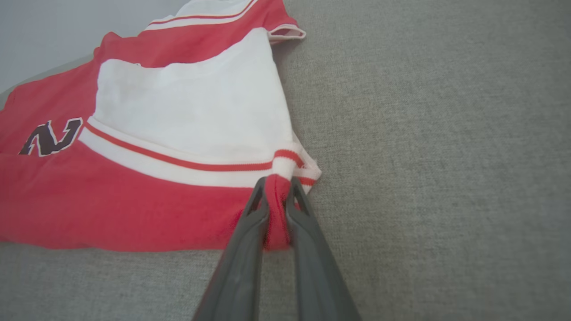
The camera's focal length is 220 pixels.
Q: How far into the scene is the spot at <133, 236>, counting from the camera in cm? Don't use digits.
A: Eleven centimetres.
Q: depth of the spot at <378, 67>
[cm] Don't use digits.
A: Thirteen centimetres.
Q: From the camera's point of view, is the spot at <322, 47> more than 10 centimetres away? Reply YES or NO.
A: YES.
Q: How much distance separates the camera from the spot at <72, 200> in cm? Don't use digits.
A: Twelve centimetres.
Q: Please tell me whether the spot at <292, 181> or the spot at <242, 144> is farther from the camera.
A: The spot at <242, 144>.
